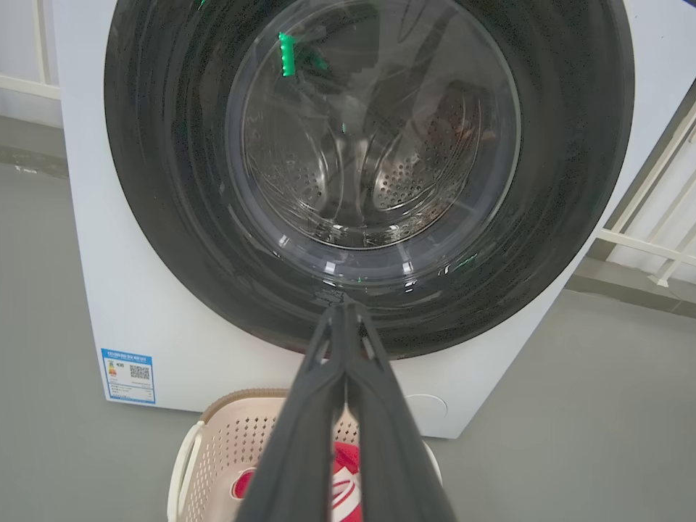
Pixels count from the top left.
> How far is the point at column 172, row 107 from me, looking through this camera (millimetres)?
~294 mm
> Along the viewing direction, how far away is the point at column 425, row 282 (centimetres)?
~40.7 cm
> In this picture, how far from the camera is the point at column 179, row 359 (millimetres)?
~468 mm
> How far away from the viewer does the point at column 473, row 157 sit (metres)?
~0.365 m
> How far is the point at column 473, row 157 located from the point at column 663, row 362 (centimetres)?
~110.2 cm
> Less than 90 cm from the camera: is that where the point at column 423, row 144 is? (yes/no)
yes
